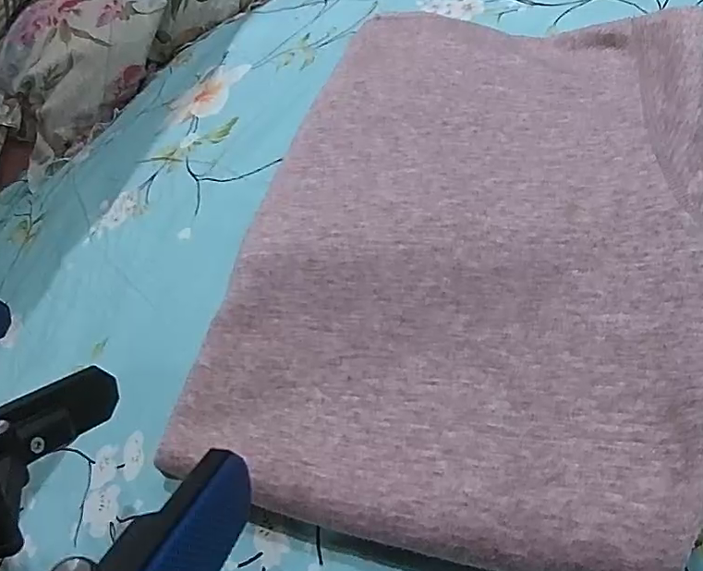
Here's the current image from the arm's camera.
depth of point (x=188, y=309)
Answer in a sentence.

I'd estimate 33.5 cm.

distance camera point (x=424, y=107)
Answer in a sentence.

It's 29.1 cm away.

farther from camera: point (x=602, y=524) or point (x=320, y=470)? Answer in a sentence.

Point (x=320, y=470) is further away.

